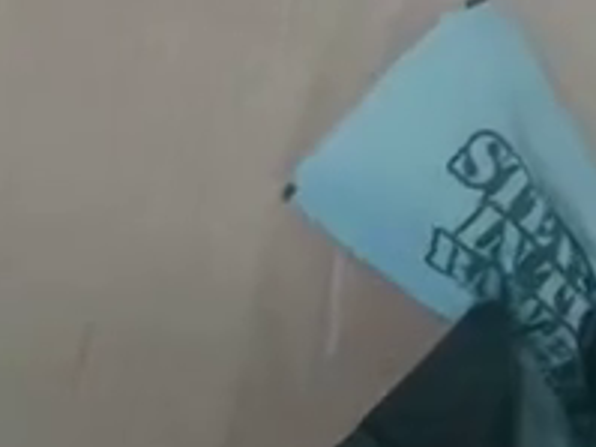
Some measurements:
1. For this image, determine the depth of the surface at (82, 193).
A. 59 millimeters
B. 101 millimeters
B. 101 millimeters
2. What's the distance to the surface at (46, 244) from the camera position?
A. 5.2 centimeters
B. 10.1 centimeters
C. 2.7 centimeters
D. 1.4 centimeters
B. 10.1 centimeters
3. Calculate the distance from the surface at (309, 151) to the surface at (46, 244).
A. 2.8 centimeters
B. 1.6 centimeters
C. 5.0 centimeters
A. 2.8 centimeters
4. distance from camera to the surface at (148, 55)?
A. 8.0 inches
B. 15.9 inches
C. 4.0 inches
C. 4.0 inches
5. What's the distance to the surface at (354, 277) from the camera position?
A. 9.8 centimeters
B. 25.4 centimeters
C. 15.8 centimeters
A. 9.8 centimeters
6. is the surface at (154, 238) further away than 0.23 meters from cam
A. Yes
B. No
B. No
